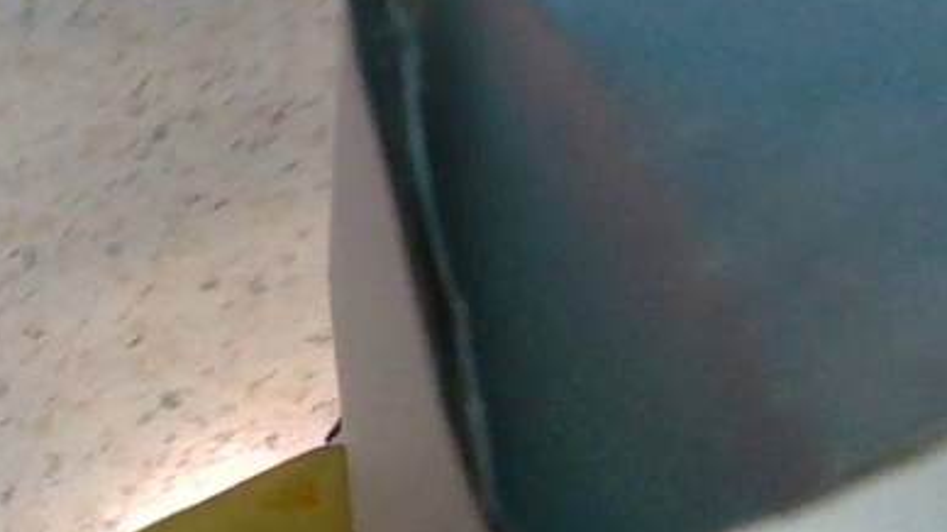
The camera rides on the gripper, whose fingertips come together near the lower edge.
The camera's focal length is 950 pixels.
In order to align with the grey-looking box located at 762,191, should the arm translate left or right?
Pretty sure it's right.
